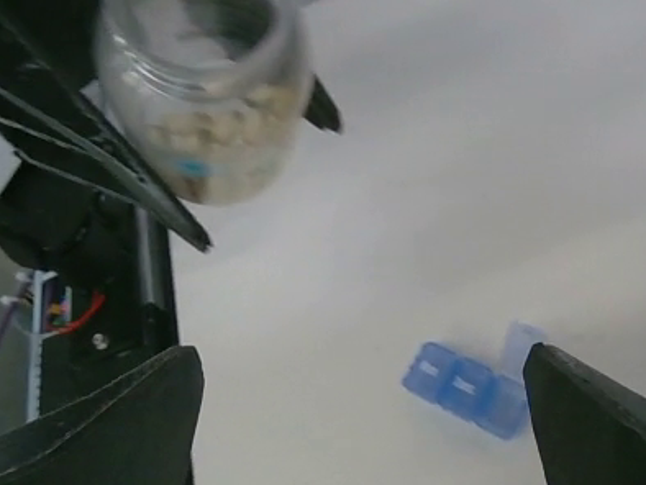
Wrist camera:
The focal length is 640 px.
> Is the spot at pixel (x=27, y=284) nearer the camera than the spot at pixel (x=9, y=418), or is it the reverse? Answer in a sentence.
Out of the spot at pixel (x=27, y=284) and the spot at pixel (x=9, y=418), closest to the camera is the spot at pixel (x=9, y=418).
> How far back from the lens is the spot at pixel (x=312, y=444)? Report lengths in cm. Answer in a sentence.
Relative to the camera, the spot at pixel (x=312, y=444) sits at a depth of 47.8 centimeters.
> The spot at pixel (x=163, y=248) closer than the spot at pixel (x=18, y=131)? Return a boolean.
false
